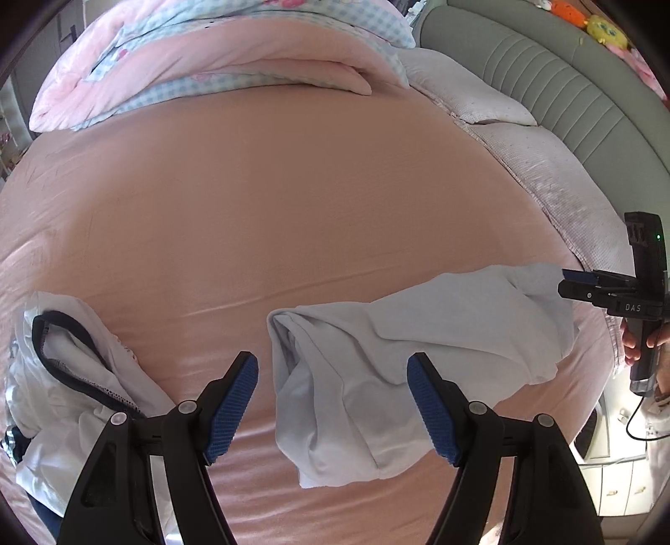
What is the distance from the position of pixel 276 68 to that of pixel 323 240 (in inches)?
17.66

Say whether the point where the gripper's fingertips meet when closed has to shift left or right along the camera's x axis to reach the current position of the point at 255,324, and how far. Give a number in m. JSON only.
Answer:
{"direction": "left", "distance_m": 0.070}

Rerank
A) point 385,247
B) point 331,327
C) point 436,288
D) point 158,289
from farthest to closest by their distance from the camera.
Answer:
point 385,247 > point 158,289 > point 436,288 > point 331,327

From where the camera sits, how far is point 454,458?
0.057m

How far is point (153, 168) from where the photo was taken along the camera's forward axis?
0.302 meters

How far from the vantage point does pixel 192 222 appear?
26.8 centimetres

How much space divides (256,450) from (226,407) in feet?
0.462

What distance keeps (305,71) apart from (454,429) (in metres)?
0.632

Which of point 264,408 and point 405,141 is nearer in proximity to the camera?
point 264,408

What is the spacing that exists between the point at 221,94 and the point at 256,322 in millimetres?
541

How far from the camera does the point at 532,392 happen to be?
0.222 meters

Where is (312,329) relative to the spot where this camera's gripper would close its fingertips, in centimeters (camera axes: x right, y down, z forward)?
(-1.3, -0.6, 4.0)

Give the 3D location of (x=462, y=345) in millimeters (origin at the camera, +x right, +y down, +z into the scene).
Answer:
(98, 44, 171)

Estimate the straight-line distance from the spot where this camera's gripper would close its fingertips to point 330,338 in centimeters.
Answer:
3.7

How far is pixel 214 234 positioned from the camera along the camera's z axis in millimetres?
265

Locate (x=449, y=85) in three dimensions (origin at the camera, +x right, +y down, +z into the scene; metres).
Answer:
(0.356, -0.606, 0.537)

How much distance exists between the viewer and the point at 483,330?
178mm

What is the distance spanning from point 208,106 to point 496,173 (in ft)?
2.049

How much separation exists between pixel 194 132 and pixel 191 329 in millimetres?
357

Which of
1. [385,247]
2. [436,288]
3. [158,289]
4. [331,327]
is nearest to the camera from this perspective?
[331,327]

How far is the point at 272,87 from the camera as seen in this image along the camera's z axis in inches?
17.88

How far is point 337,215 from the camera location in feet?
0.980

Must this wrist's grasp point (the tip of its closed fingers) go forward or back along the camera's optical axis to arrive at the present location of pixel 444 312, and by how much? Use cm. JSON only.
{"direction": "forward", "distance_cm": 5.3}

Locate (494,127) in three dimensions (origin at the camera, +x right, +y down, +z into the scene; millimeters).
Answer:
(420, -409, 470)

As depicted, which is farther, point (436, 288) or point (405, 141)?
point (405, 141)

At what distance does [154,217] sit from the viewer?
26.5cm

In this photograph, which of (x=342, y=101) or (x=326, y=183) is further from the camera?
(x=342, y=101)
